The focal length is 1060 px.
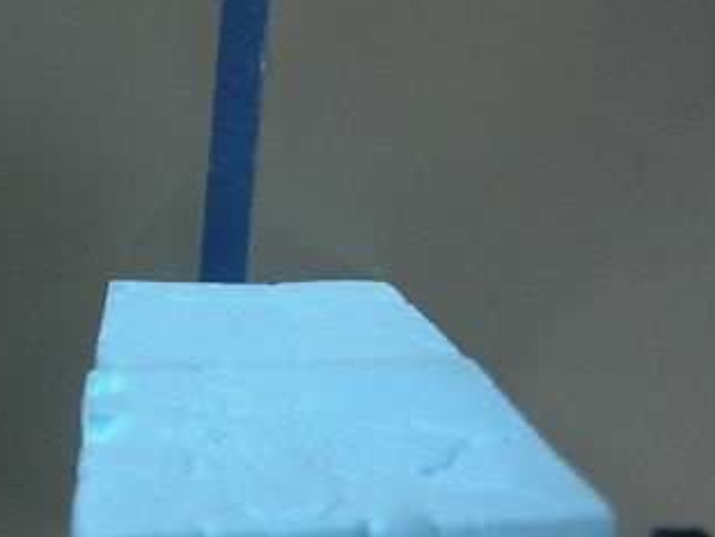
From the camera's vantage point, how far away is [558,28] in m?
0.228

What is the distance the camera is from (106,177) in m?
0.218

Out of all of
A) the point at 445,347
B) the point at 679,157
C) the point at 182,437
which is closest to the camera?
the point at 182,437

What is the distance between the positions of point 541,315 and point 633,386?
27 mm

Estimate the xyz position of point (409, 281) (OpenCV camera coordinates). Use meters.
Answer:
(0.011, 0.003, 0.234)

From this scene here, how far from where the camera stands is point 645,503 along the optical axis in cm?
25.5

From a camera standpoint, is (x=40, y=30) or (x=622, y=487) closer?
(x=40, y=30)

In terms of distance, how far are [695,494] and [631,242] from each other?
2.41 inches

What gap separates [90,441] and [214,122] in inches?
3.75

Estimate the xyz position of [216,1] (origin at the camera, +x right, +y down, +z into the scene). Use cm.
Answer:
(-2.9, -5.5, 21.4)

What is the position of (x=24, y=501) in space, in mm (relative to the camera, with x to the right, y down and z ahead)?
(-73, 51, 230)

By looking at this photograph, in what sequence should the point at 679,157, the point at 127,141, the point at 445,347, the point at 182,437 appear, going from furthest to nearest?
the point at 679,157 > the point at 127,141 > the point at 445,347 > the point at 182,437

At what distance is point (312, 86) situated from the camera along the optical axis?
0.727 ft

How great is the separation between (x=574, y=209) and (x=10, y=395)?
12.8 centimetres

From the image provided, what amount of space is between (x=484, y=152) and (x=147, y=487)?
0.413ft

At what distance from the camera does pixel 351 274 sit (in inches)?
9.13

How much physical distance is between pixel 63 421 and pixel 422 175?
94 mm

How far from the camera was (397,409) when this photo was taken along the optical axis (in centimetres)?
15.9

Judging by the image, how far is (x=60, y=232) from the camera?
0.219m

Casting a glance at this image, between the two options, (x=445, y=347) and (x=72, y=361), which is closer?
(x=445, y=347)

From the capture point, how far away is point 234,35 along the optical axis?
8.53 inches

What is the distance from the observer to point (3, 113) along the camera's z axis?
21.2 centimetres

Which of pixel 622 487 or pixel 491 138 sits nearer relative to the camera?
pixel 491 138
